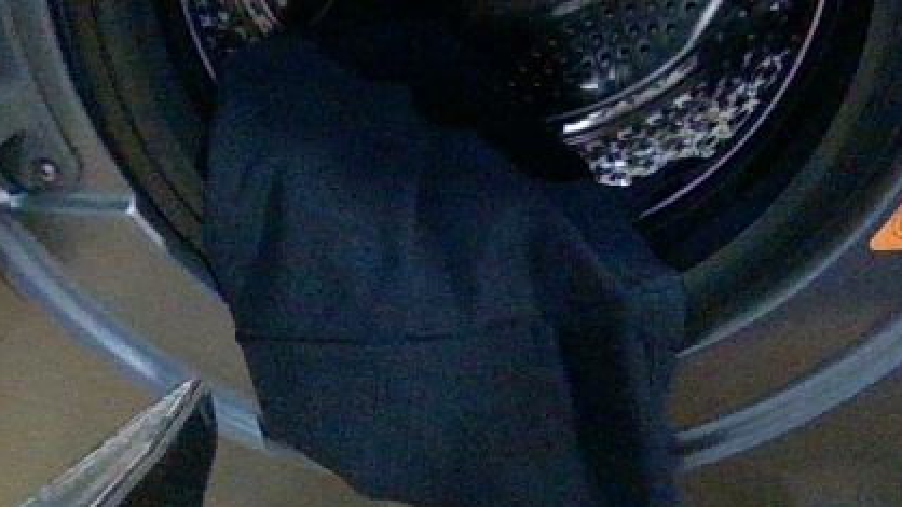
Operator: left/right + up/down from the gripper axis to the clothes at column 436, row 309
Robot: left: 30 mm, down: 170 mm
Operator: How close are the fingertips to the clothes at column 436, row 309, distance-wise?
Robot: 326 mm
